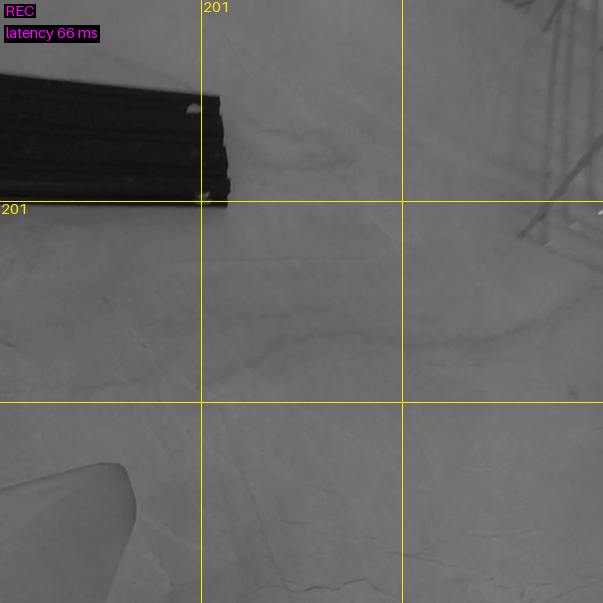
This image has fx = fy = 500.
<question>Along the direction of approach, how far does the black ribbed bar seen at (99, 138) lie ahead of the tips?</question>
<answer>~17.6 centimetres</answer>
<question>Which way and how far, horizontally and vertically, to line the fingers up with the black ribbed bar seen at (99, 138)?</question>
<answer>13.1 centimetres to the left; 4.1 centimetres up</answer>
